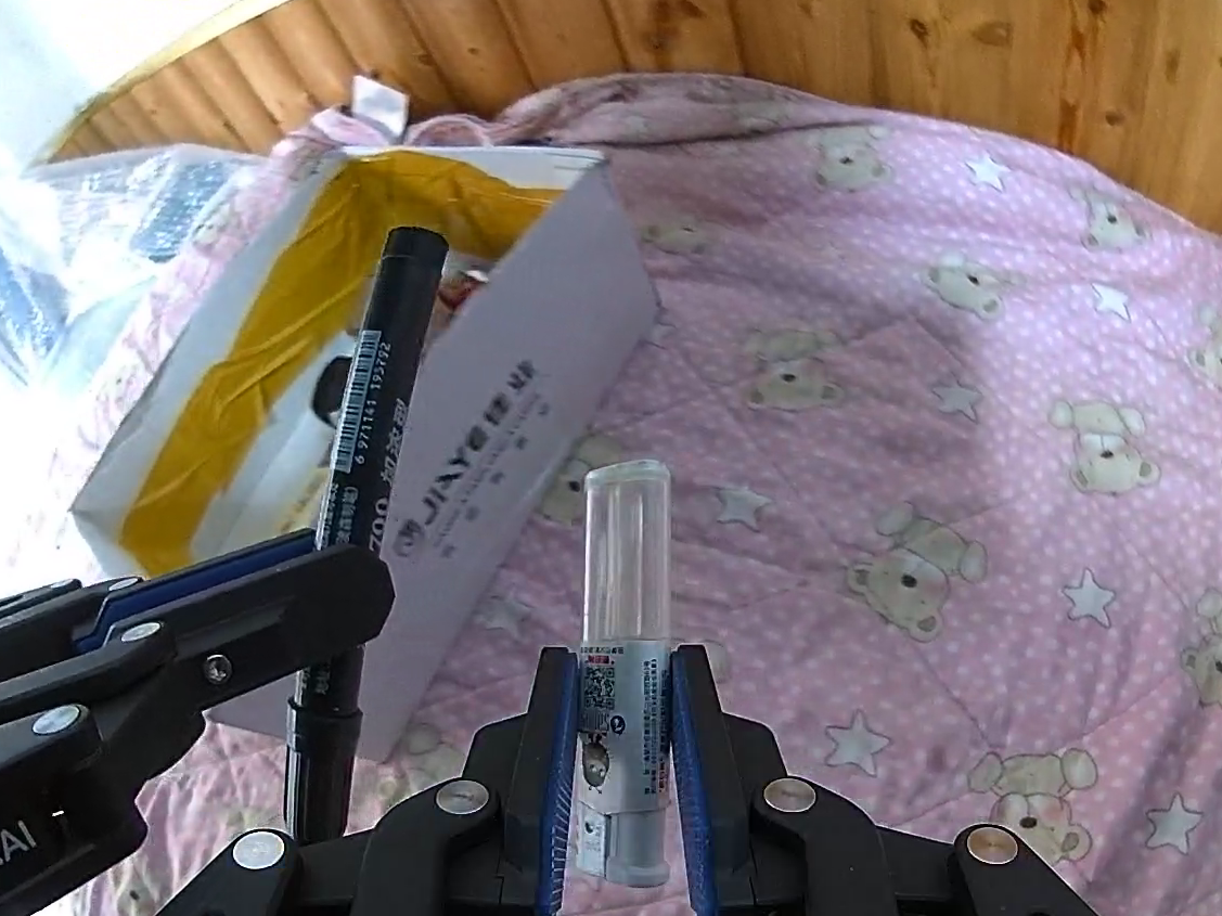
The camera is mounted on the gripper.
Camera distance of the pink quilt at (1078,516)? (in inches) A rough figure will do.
Its depth is about 11 inches.
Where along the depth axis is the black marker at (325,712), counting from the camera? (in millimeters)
Somewhere near 120 millimeters.
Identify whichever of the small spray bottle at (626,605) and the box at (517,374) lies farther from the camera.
The box is further.
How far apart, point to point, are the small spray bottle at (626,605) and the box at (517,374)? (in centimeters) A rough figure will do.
I'd say 20 centimeters.
